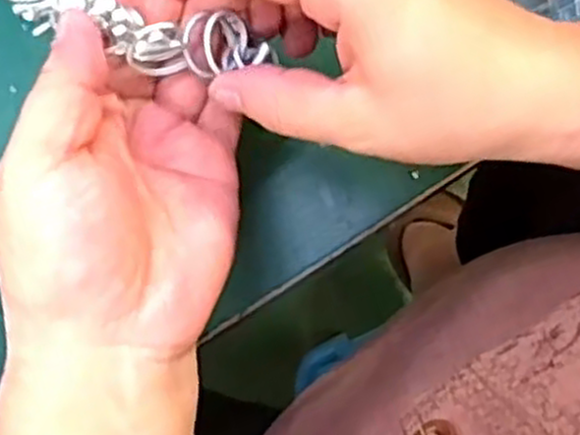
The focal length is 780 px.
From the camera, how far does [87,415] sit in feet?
0.77

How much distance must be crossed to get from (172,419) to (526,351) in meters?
0.11

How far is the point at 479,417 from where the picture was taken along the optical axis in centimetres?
21.3

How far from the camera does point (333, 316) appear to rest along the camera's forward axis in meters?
1.01

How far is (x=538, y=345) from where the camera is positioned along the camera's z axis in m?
0.22

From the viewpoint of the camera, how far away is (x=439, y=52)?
21.9 cm

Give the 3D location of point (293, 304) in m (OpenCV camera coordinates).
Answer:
(0.008, 0.109, 1.032)

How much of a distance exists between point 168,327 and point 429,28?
11.7cm

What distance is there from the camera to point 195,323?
0.25 m

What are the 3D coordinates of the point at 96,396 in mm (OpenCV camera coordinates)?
(-53, 49, 236)

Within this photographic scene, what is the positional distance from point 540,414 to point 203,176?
0.13 metres

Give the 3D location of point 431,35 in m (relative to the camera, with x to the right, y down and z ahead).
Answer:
(0.041, -0.052, 0.218)

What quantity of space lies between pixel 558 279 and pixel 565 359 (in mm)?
112

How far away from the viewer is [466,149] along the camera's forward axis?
233mm

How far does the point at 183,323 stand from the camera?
0.24 metres

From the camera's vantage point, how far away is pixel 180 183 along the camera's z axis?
262 millimetres
